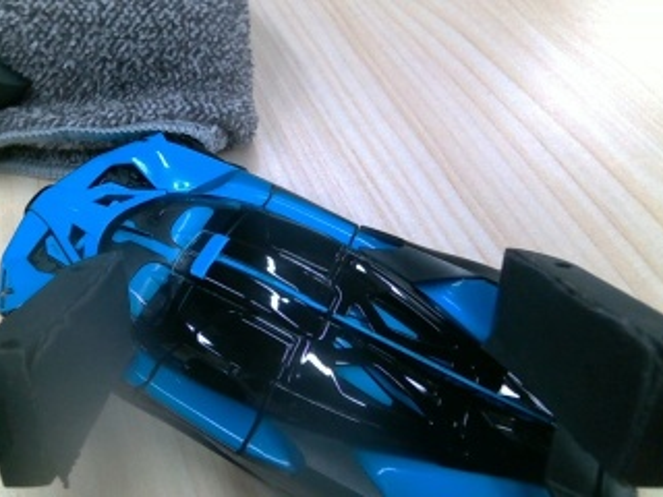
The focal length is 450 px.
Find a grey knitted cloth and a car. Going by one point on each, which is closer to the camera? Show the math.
Grey knitted cloth: pixel (135, 65), depth ≈ 14.0 cm
Car: pixel (309, 330), depth ≈ 8.8 cm
Comparison: 8.8 < 14.0
Answer: car
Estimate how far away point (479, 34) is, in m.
0.186
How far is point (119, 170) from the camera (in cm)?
12.6
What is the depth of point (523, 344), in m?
0.076
